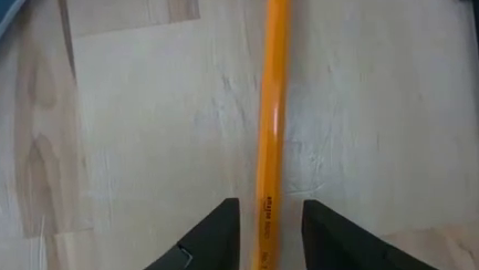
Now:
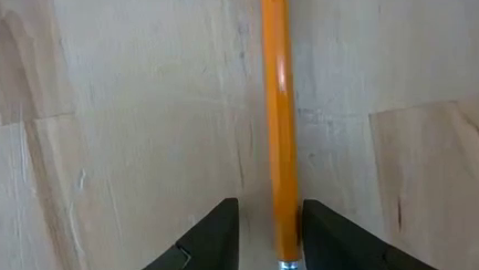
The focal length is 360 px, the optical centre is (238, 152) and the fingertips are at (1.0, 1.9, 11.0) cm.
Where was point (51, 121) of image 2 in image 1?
[70, 236]
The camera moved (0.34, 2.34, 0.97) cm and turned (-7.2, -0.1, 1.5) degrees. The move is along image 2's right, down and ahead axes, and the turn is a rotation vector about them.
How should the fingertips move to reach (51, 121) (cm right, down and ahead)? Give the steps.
Match in image 1: (70, 236)
Lens distortion: small
Without the rotation = (70, 236) rotated by (7.2, 0.1, -1.5) degrees = (76, 194)
Shift in y = 194 - 121 = 73 px
Pixels from centre = 194 - 152 = 42 px
Depth = (focal length * move down - pixels from centre * move ahead) / shift = (360 * 2.34 - 42 * 0.97) / 73 = (842.4 - 40.74) / 73 = 801.66 / 73 = 11.0 cm
Right of the camera = (x - centre x) * depth / focal length = (51 - 238) * 11.0 / 360 = -5.7 cm
Down from the camera = (y - centre y) * depth / focal length = (121 - 152) * 11.0 / 360 = -0.9 cm
From the fingertips = (right, down, depth) - fingertips = (-5.7, -0.9, 11.0) - (1.0, 1.9, 11.0) = (-6.7, -2.8, 0.0) cm
Between the fingers? no
